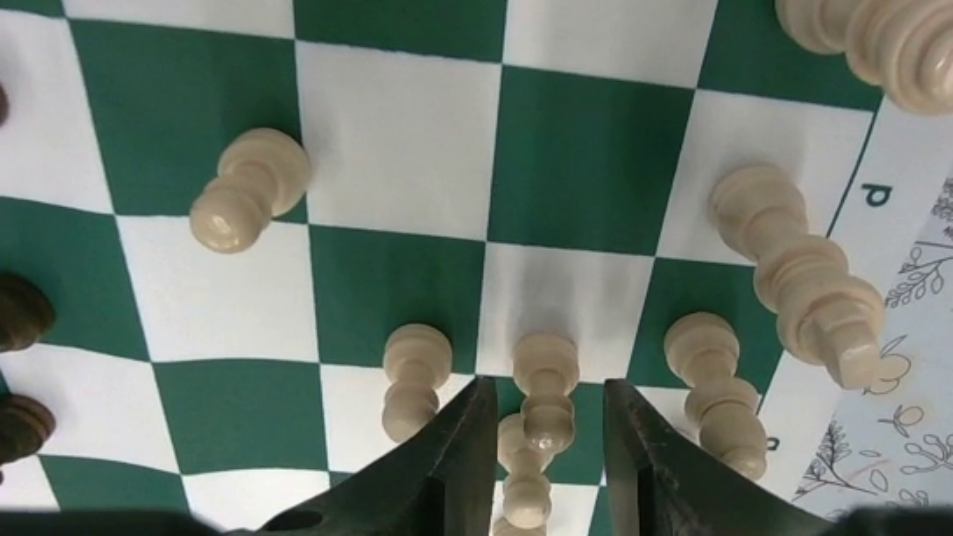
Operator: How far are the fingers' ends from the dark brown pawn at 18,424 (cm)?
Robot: 12.5 centimetres.
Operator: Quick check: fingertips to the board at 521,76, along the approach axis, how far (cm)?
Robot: 3.4 centimetres.
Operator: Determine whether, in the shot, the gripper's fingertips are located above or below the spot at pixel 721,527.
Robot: Above.
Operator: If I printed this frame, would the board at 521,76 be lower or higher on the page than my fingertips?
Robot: Higher.
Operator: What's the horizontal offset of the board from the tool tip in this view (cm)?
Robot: 0.4 centimetres left.
